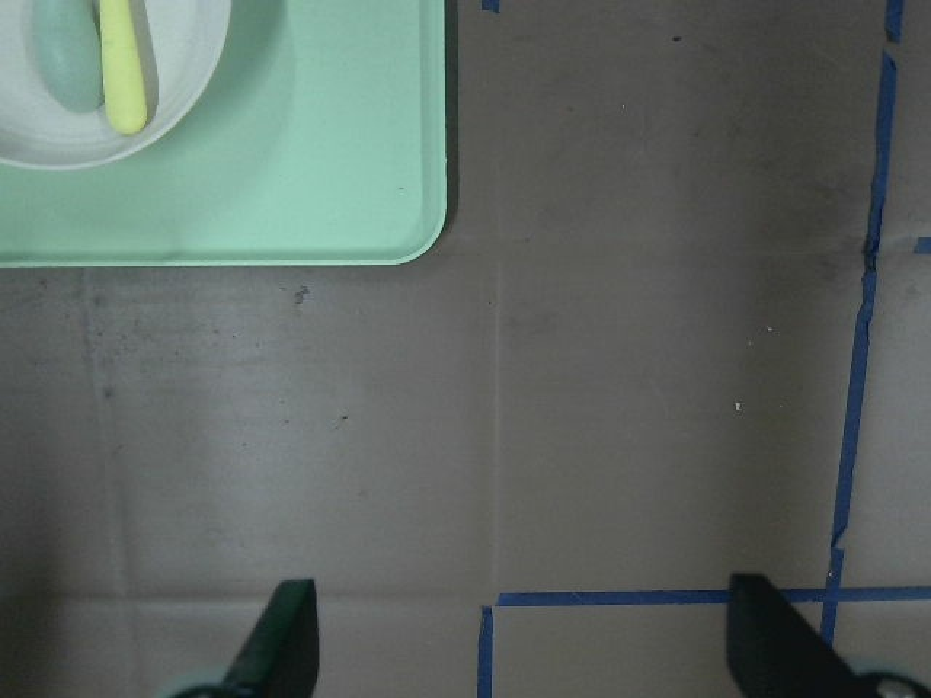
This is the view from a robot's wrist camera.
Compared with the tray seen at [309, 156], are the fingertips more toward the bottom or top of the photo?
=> bottom
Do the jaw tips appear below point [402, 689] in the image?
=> no
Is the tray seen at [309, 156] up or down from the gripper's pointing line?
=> up
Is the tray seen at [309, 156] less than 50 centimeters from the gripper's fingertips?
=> yes
